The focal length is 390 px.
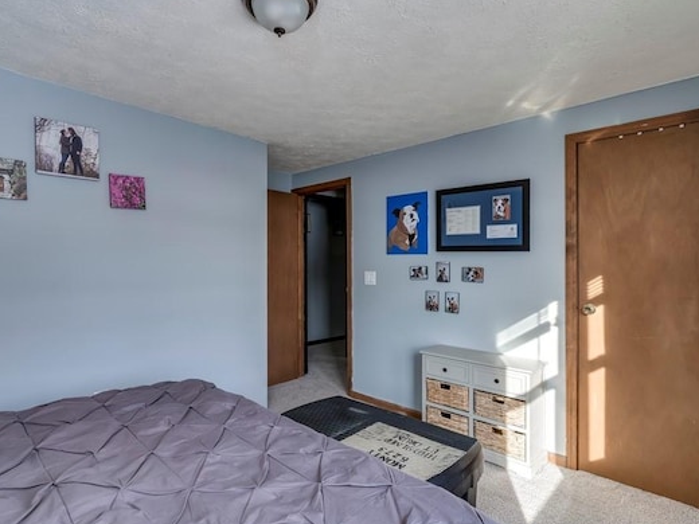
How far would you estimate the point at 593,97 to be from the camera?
249cm

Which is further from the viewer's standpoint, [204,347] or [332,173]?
[332,173]

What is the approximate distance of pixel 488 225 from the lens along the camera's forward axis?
300cm

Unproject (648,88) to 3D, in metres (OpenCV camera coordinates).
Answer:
(1.70, -0.99, 2.38)

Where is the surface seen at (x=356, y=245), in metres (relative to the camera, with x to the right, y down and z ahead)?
(0.06, -0.17, 3.90)

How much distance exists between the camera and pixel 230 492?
1.05m

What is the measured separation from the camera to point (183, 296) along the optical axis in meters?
2.65

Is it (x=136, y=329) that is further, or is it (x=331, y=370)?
(x=331, y=370)

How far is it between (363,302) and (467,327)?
3.50 feet

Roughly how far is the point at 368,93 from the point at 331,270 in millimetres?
4578

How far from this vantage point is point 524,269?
112 inches

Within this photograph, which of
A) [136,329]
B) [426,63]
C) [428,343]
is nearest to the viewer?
[426,63]

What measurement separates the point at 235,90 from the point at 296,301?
2671 mm

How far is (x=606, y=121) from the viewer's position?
2.53 meters

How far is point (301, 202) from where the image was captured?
4.52m

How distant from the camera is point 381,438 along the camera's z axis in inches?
74.8

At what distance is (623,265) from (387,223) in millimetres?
1785

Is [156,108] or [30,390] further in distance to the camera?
[156,108]

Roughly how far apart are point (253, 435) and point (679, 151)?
268 centimetres

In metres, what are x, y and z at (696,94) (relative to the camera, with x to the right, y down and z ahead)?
(1.86, -0.90, 2.26)

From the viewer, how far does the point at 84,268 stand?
217cm

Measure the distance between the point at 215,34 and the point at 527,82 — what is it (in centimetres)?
167

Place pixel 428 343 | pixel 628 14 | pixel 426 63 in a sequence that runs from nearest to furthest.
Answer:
pixel 628 14
pixel 426 63
pixel 428 343
